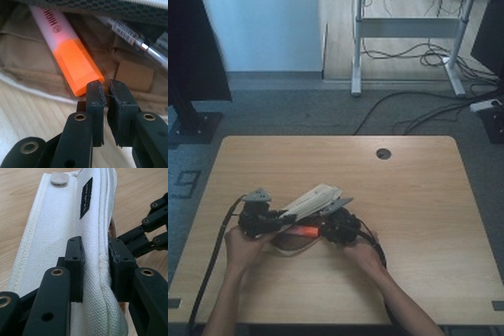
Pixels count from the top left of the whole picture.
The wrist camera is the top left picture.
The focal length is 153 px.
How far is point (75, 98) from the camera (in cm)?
11.8
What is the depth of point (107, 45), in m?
0.13
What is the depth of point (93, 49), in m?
0.13
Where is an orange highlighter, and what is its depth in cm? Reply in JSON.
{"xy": [73, 59], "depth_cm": 11.8}
